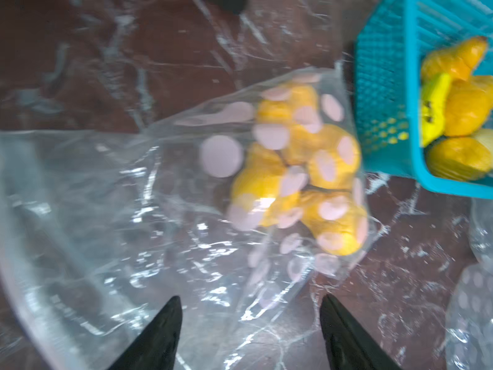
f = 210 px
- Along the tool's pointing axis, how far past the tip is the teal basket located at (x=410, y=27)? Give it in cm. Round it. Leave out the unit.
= 18
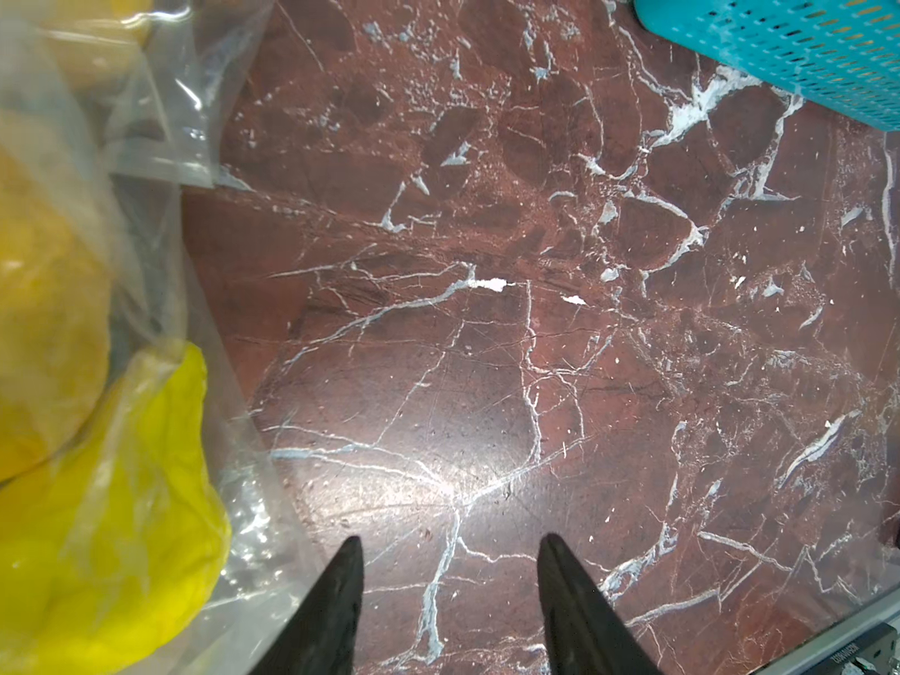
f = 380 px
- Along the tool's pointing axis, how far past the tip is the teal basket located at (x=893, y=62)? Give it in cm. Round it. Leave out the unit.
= 17
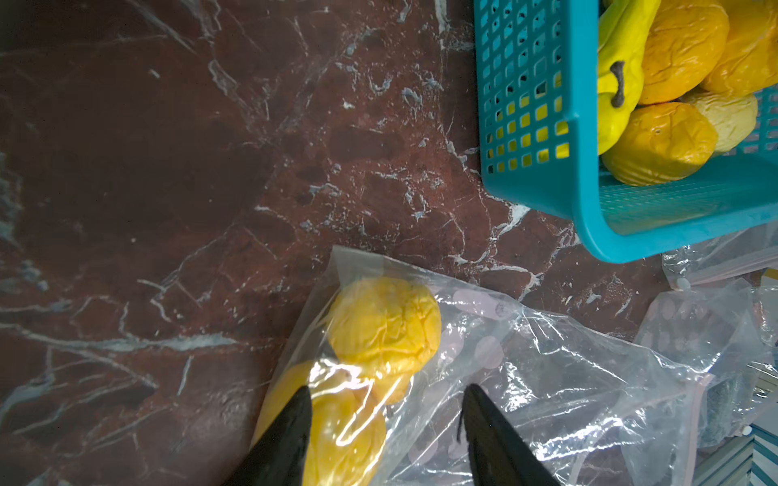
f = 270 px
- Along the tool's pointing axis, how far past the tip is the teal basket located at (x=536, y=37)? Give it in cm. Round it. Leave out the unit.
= 11
